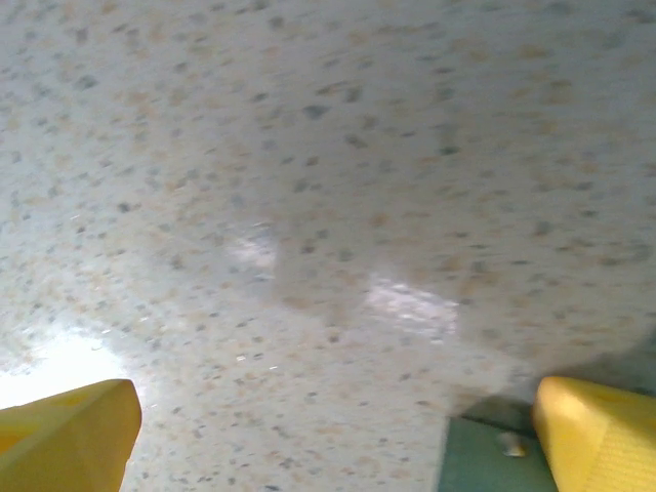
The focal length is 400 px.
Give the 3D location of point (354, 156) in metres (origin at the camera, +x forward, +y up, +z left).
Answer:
(0.095, 0.022, -0.006)

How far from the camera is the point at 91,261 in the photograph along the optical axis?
0.454 ft

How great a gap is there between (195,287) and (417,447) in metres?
0.082

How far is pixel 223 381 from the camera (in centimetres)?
13.5

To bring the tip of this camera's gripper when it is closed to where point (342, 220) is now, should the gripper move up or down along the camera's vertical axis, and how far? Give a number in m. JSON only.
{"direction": "up", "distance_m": 0.042}

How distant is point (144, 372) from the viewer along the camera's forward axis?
0.486ft

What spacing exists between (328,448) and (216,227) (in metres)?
0.078

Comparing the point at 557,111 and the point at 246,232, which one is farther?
the point at 246,232

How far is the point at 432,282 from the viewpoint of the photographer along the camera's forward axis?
98mm

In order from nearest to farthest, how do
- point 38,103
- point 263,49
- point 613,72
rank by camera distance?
point 613,72, point 263,49, point 38,103

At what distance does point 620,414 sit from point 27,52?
0.568 feet

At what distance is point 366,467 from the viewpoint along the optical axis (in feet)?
0.412

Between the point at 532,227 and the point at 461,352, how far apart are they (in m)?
0.036

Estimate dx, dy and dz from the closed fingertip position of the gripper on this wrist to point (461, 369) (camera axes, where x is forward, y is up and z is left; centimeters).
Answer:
(1.0, 0.4, -3.3)

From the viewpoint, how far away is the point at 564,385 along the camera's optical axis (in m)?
0.083

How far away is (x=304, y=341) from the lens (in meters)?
0.118

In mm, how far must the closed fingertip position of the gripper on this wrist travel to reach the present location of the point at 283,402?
42

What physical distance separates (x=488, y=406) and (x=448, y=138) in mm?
69

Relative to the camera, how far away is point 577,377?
0.093 m

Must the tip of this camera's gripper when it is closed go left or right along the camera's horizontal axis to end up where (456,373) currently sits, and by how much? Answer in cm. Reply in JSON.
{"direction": "right", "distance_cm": 3.2}

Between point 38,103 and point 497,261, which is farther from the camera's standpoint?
point 38,103

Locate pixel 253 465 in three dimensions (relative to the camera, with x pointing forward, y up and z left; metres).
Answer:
(0.144, -0.078, 0.027)

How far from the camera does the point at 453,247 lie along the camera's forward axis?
0.094 metres

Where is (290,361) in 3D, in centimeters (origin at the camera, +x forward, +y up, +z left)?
(12.2, -3.4, 1.2)

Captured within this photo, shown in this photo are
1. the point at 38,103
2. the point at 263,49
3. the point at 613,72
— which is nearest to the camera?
the point at 613,72

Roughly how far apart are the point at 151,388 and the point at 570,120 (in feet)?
0.511
